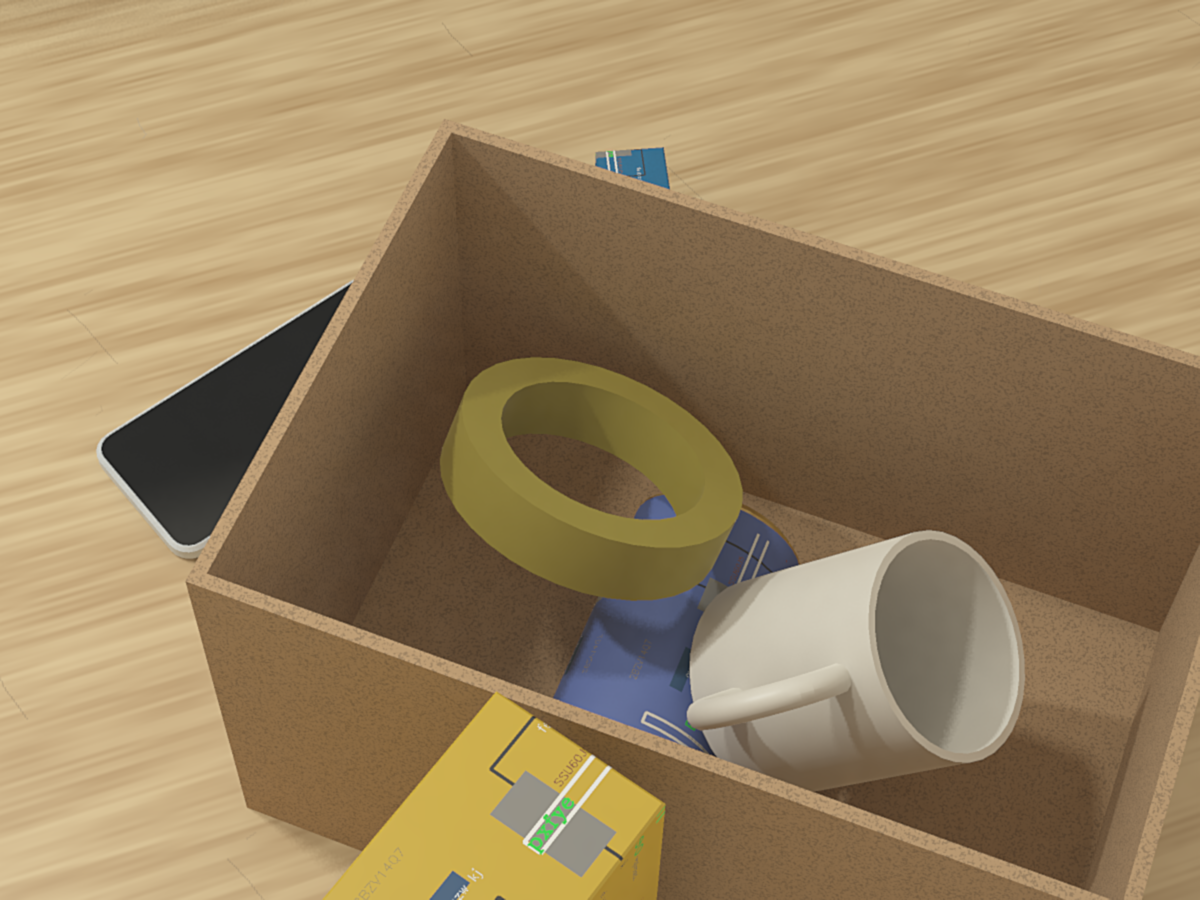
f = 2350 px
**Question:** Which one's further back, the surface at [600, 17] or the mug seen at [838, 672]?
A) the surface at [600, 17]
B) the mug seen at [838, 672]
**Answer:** A) the surface at [600, 17]

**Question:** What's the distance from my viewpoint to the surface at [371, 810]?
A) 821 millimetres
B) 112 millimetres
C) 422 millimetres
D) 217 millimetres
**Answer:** A) 821 millimetres

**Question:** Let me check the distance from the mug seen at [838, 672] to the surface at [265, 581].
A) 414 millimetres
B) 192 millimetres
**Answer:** B) 192 millimetres

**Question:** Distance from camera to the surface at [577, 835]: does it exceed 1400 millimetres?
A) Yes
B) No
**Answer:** B) No

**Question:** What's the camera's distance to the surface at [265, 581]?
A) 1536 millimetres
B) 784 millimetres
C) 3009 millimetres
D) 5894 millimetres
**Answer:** B) 784 millimetres

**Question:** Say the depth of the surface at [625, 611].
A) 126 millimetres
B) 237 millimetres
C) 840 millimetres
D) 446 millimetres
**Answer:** C) 840 millimetres

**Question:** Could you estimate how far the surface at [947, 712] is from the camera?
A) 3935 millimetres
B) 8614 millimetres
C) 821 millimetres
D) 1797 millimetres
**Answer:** C) 821 millimetres

